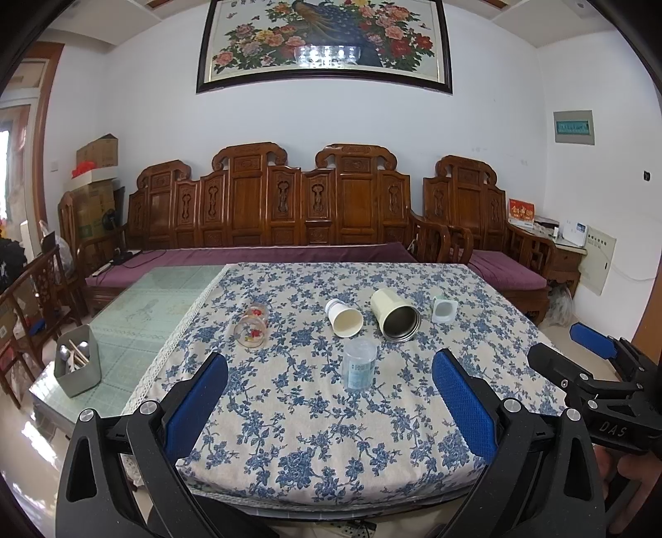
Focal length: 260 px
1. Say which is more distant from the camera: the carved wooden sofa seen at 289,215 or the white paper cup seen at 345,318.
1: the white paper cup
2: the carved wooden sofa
2
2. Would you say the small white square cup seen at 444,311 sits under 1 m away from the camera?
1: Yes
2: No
1
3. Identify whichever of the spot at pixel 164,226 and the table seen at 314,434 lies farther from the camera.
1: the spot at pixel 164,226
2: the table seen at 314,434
1
